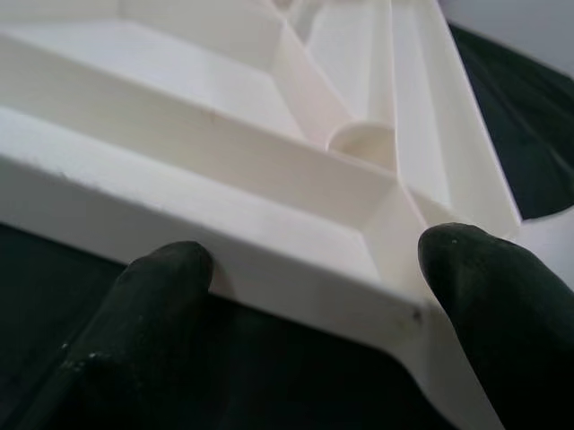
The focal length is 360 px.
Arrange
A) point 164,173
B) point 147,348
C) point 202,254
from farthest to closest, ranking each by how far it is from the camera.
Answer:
point 164,173, point 202,254, point 147,348

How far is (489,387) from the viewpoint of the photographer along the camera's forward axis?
68 millimetres

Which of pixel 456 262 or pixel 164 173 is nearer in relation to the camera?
pixel 456 262

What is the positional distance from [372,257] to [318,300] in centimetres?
2.4

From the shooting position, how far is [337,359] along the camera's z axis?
112 mm

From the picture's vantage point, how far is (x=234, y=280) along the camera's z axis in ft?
0.338

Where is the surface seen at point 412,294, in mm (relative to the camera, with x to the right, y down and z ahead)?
(35, 24, 102)

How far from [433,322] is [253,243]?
5.5 cm

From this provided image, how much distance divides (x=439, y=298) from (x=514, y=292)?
0.025 meters

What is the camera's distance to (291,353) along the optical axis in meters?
0.114

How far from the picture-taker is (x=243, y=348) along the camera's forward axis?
0.366 ft

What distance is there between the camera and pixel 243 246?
103 mm

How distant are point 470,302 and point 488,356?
11mm

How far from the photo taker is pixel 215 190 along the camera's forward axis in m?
0.122

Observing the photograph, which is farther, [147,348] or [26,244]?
[26,244]

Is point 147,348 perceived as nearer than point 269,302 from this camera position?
Yes

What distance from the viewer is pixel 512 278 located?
0.067 metres

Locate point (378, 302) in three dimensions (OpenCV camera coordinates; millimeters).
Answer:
(26, 26, 105)

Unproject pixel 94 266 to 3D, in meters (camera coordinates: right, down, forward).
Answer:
(-0.058, 0.017, 0.109)

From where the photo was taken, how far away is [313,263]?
0.105 metres

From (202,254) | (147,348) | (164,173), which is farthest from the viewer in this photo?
(164,173)

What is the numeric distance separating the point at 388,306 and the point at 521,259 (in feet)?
0.136
